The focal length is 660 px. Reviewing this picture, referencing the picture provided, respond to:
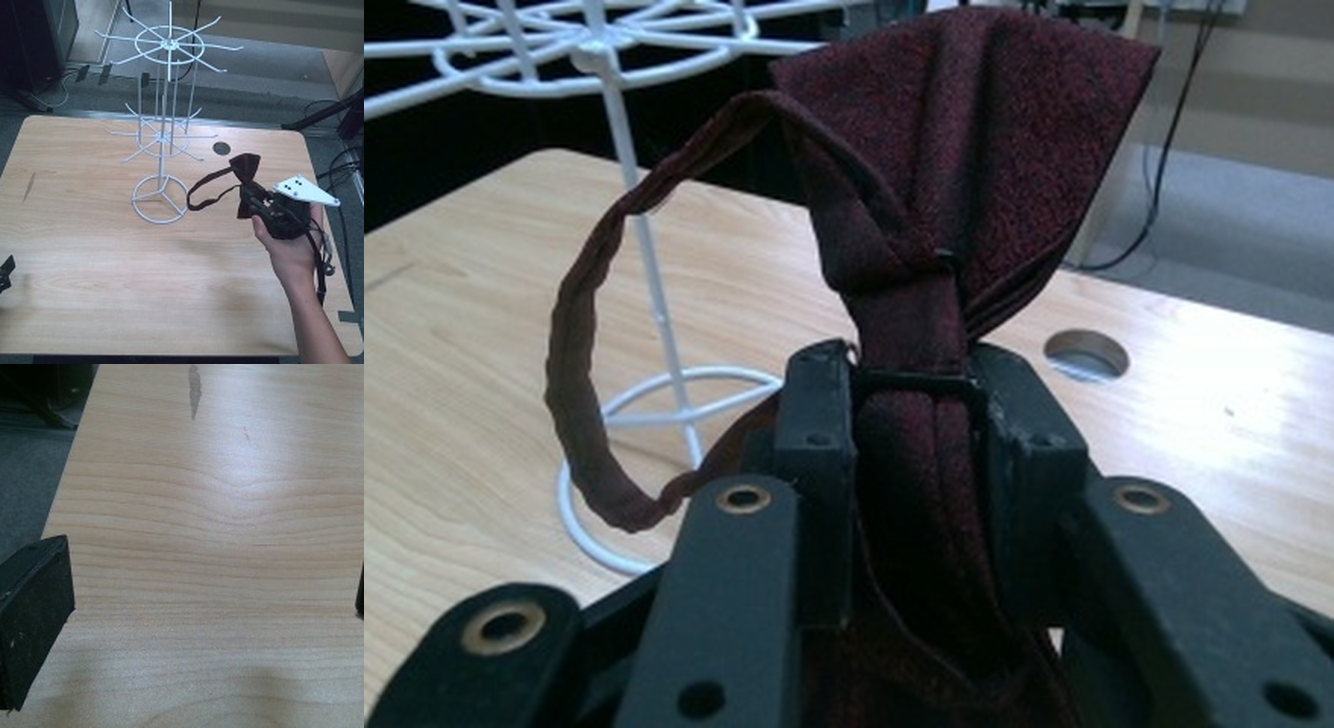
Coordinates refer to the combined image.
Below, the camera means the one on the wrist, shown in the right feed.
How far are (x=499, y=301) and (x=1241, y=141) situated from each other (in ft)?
4.42

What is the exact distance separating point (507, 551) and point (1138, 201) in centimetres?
167.7

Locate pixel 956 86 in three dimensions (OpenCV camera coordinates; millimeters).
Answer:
(15, -40, 94)

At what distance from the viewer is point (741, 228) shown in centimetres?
51.9

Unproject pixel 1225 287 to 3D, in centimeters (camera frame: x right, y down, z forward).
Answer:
(88.2, -18.1, 153.1)

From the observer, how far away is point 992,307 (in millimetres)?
98

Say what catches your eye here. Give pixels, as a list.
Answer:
- bow tie [953,198]

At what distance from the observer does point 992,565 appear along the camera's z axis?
0.08 meters

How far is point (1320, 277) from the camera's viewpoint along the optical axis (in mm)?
1540

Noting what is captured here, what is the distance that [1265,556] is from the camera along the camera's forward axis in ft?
0.95

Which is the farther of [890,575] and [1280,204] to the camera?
[1280,204]

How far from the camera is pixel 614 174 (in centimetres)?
60.2

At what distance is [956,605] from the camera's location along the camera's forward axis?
8.6 cm

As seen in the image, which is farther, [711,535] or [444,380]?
[444,380]

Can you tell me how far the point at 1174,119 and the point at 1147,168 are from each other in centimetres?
14.1

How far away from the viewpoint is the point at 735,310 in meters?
0.43

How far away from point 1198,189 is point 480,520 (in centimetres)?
203.6

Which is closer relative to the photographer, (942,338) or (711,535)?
(711,535)
